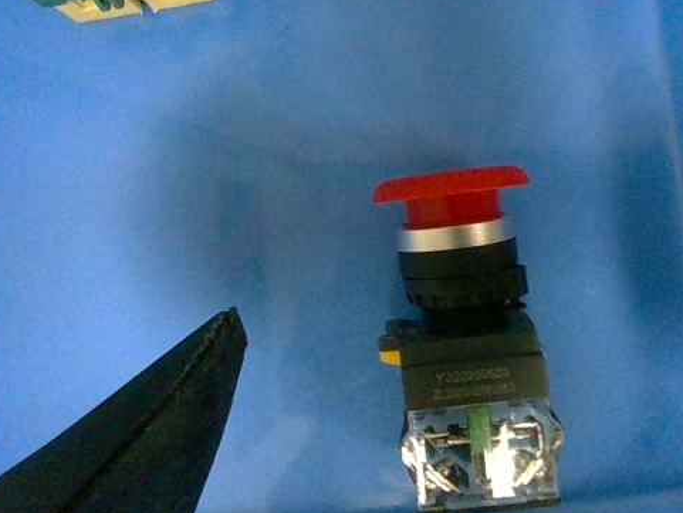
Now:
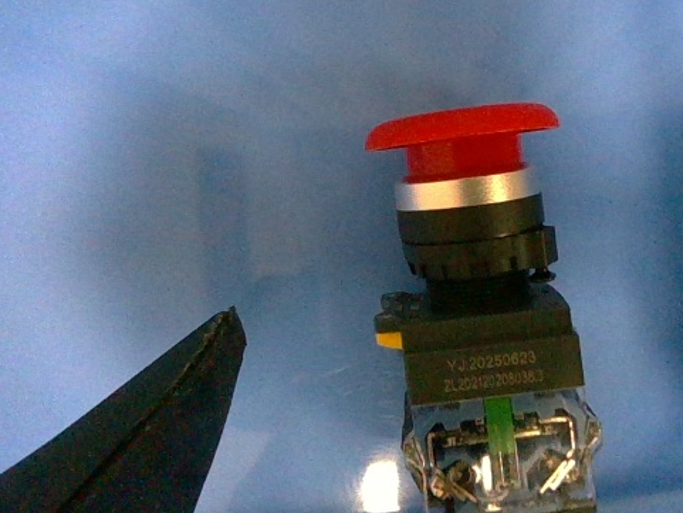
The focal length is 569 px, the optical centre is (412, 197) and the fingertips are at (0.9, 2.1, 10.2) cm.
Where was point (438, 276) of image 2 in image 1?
[430, 305]
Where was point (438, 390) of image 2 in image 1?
[429, 398]
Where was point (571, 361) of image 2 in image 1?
[537, 376]
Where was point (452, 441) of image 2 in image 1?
[441, 441]
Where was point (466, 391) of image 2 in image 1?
[452, 399]
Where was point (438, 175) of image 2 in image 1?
[430, 223]
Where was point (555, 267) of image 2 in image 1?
[526, 298]
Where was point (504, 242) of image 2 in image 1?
[483, 278]
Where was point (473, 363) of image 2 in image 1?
[457, 376]
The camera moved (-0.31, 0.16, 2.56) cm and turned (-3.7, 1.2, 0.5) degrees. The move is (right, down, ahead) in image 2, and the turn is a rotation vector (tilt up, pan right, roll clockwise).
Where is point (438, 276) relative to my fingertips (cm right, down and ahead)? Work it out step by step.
Same point in image 1: (430, 305)
Lens distortion: small
Corrected for the turn = (430, 305) rotated by (3.7, -1.2, -0.5) degrees = (419, 267)
Disparity in x = 419 − 438 = -19 px
Pixels from centre = 419 − 412 = 7 px
Depth = (focal length × move right − pixels from centre × move ahead) ÷ disparity = (569 × (-0.31) − 7 × 2.56) ÷ (-19) = (-176.39 − 17.92) ÷ (-19) = -194.31 ÷ (-19) = 10.2 cm
Right of the camera = (x − centre x) × depth ÷ focal length = (438 − 412) × 10.2 ÷ 569 = 0.5 cm
Down from the camera = (y − centre y) × depth ÷ focal length = (276 − 197) × 10.2 ÷ 569 = 1.4 cm
From the fingertips = (right, down, depth) − fingertips = (0.5, 1.4, 10.2) − (0.9, 2.1, 10.2) = (-0.4, -0.7, 0.0) cm
Between the fingers? yes
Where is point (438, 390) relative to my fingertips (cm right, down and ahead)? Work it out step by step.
Same point in image 1: (429, 398)
Lens distortion: small
Corrected for the turn = (429, 398) rotated by (3.7, -1.2, -0.5) degrees = (418, 357)
Disparity in y = 357 − 390 = -33 px
Pixels from centre = 357 − 197 = 160 px
Depth = (focal length × move down − pixels from centre × move ahead) ÷ disparity = (569 × 0.16 − 160 × 2.56) ÷ (-33) = (91.04 − 409.6) ÷ (-33) = -318.56 ÷ (-33) = 9.7 cm
Right of the camera = (x − centre x) × depth ÷ focal length = (438 − 412) × 9.7 ÷ 569 = 0.4 cm
Down from the camera = (y − centre y) × depth ÷ focal length = (390 − 197) × 9.7 ÷ 569 = 3.3 cm
From the fingertips = (right, down, depth) − fingertips = (0.4, 3.3, 9.7) − (0.9, 2.1, 10.2) = (-0.5, 1.2, -0.5) cm
Between the fingers? yes
